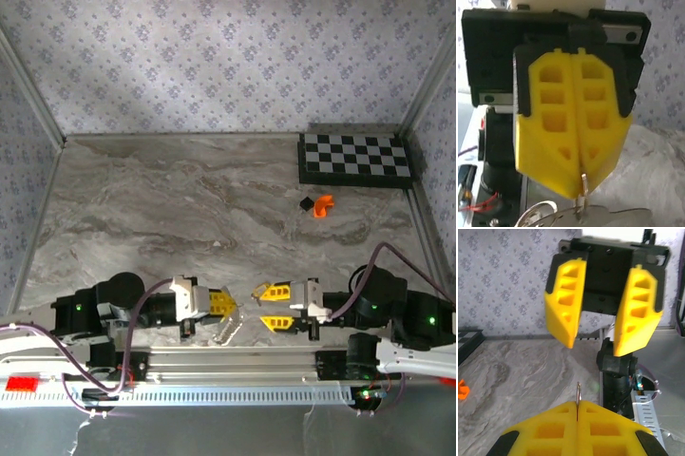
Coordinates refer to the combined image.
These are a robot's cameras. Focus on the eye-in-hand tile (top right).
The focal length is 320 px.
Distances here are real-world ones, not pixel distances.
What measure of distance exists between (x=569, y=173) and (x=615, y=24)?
0.307 ft

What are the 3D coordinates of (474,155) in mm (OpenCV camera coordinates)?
(-183, 79, 602)

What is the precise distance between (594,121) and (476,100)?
0.085 metres

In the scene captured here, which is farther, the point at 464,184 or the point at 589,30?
the point at 464,184

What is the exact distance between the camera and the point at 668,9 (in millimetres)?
726

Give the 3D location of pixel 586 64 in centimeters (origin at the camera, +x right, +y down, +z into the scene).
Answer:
(0.7, -2.2, 15.3)

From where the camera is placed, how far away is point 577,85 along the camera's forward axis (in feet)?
0.475

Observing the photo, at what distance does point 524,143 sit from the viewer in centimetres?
13.6

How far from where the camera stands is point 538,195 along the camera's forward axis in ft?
1.784

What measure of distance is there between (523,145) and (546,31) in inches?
2.48

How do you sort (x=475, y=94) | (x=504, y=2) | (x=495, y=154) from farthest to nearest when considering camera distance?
(x=495, y=154), (x=504, y=2), (x=475, y=94)

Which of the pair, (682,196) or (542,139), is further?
(682,196)

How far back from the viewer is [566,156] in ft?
0.431

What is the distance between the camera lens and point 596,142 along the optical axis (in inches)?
5.29

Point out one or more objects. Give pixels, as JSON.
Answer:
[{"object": "keyring", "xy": [584, 184]}]

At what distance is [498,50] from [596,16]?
5.6 cm

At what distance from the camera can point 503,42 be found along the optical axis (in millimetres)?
167

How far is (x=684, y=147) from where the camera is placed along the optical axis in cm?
76.5
